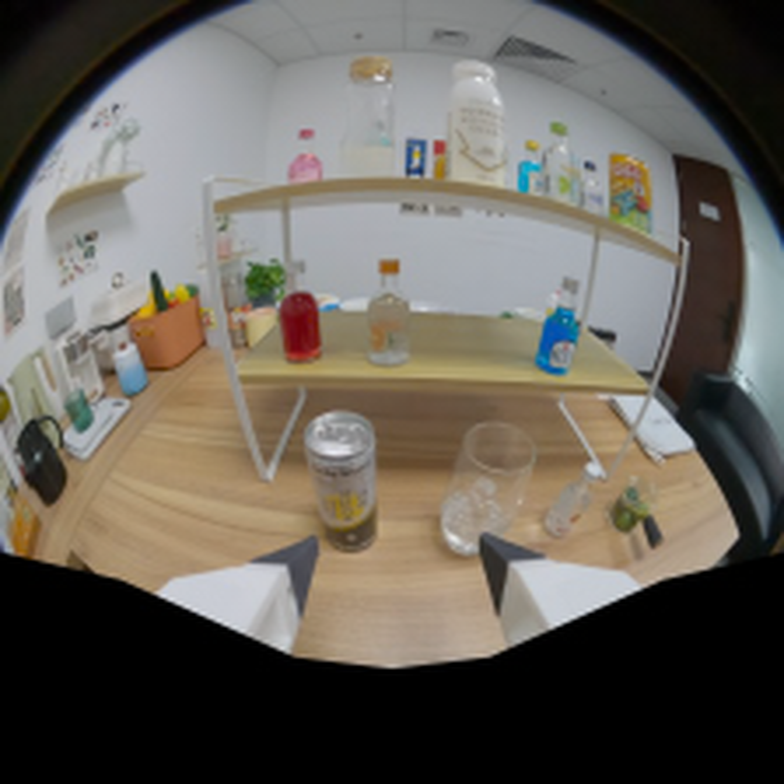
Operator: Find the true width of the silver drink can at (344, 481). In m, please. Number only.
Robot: 0.047
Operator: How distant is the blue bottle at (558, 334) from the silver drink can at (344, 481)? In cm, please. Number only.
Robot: 23.6
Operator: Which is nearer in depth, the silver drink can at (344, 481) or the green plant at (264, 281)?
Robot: silver drink can
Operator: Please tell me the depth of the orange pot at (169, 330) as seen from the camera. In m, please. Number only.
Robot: 0.570
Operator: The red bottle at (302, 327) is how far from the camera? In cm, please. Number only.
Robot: 27.2
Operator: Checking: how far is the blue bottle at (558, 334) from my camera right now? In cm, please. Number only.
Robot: 26.3
